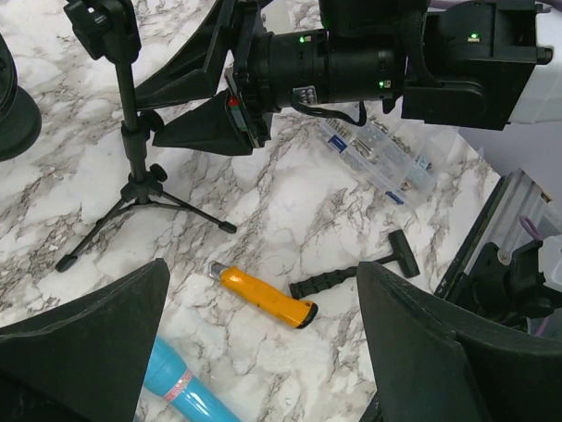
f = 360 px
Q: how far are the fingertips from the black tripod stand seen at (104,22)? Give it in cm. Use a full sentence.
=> From the end effector fingertips to the black tripod stand seen at (104,22) it is 17.9 cm.
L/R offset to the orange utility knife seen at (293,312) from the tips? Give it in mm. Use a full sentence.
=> The off-center distance of the orange utility knife seen at (293,312) from the gripper centerline is 22 mm right.
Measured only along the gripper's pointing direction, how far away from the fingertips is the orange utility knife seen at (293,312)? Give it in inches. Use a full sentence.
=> The fingertips would come level with the orange utility knife seen at (293,312) after a forward move of 4.7 in.
